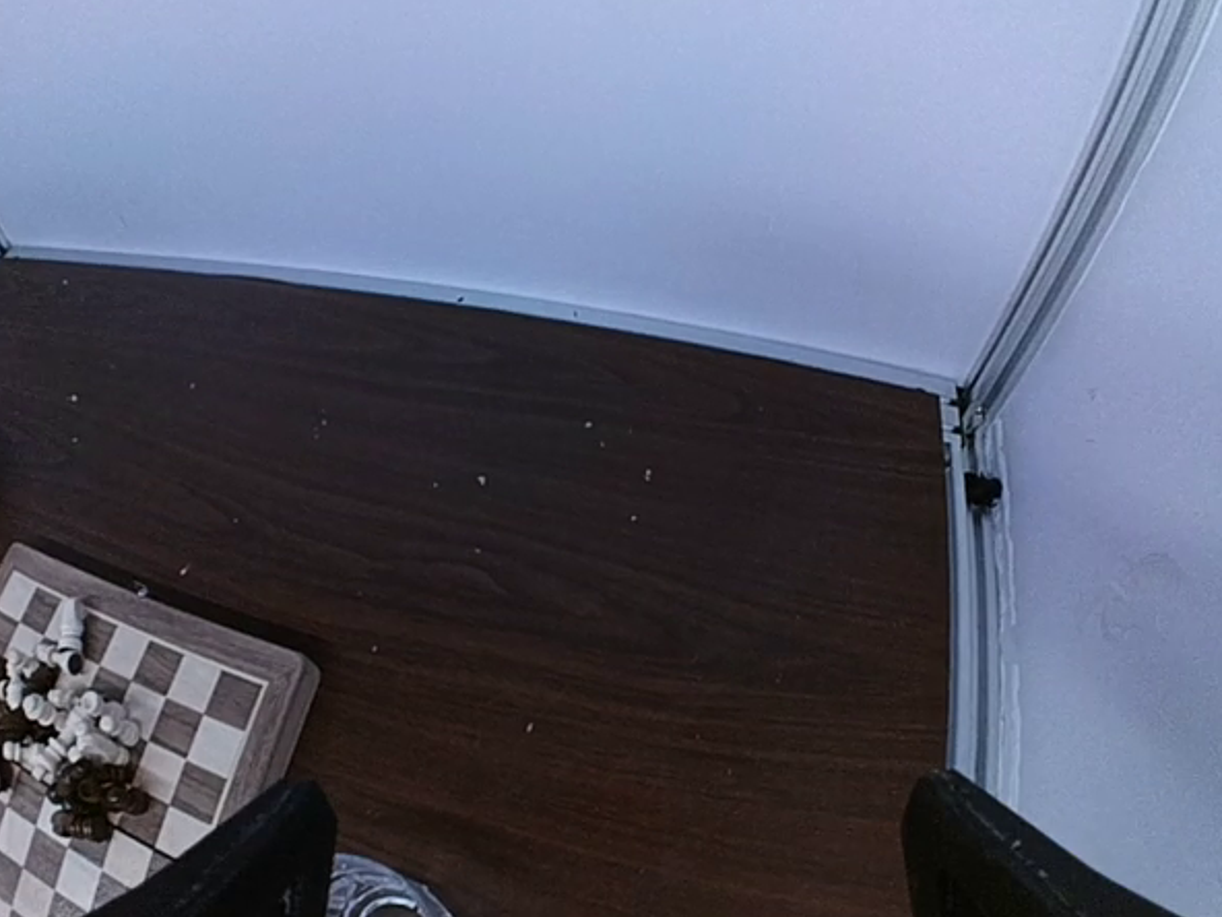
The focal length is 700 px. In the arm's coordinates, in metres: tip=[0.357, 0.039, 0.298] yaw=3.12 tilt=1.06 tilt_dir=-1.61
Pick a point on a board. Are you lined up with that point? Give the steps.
Board: pixel (215, 697)
Spot straight below the gripper: (606, 888)
Offset right in the image ≈ -0.229 m
Offset up in the image ≈ 0.088 m
Image right, in the arm's axes = (cos(yaw), sin(yaw)) = (cos(3.12), sin(3.12)) = (-1.000, 0.022)
Image up, in the arm's axes = (-sin(yaw), cos(yaw)) = (-0.022, -1.000)
Move = offset right × image right + offset up × image up = -0.229 × (-1.000, 0.022) + 0.088 × (-0.022, -1.000) = (0.227, -0.093) m
Goal = tip + move = (0.357, 0.039) + (0.227, -0.093) = (0.584, -0.054) m
Distance to move = √(0.227² + (-0.093)²) = 0.245 m
Lined up (within 0.02 m)? 0.245 ≥ 0.02, so no
